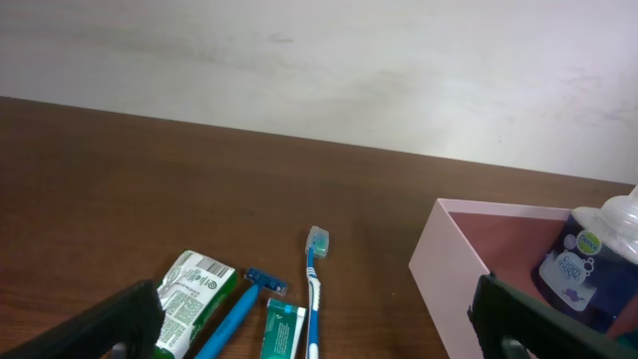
Q1. Am I to the right of the packet, meaning I should slide left? (yes/no)
A1. yes

Q2. How far is the toothbrush displaced sideways from the gripper fingers? Answer in millimetres. Answer in a sentence.
A2. My estimate is 5 mm left.

Q3. Work out how far the packet is from the camera's viewpoint. Answer in millimetres. Tell me briefly.
A3. Roughly 246 mm from the viewpoint.

